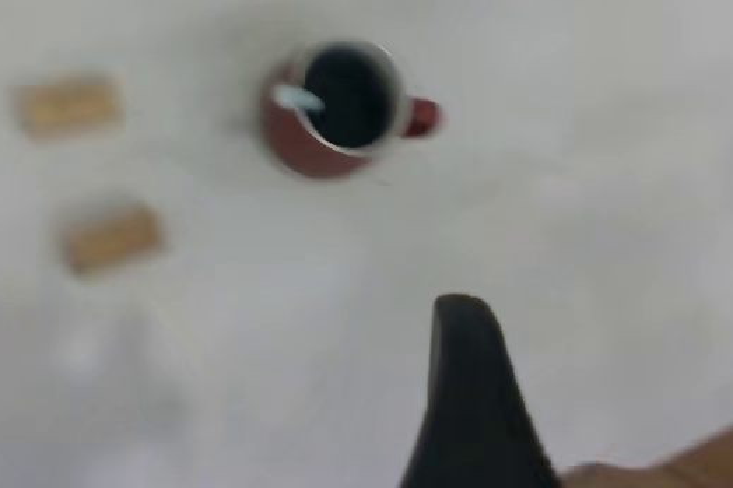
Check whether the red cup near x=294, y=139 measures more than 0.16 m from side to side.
no

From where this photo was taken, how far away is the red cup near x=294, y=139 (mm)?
Estimated at 550 mm.

